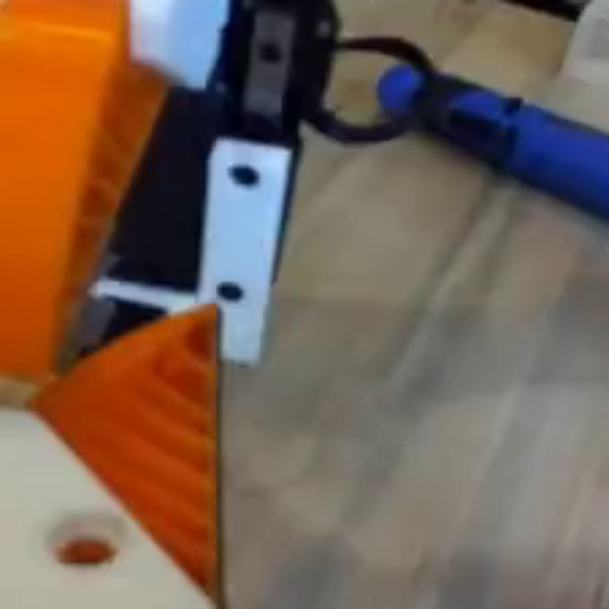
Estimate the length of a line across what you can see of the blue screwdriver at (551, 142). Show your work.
Real size ≈ 4.2 cm
Edges: (535, 185), (562, 118)
Size in the image = √((562 - 535)² + (185 - 118)²) = 72 px
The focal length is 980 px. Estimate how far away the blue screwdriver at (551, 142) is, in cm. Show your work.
Depth = focal length × real size / size in the image = 980 × 4.2 / 72 = 57.2 cm
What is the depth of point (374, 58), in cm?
73.8
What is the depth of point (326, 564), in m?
0.35
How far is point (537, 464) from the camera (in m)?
0.41
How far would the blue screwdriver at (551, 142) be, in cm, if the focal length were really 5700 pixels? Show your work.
Depth = focal length × real size / size in the image = 5700 × 4.2 / 72 = 332.5 cm
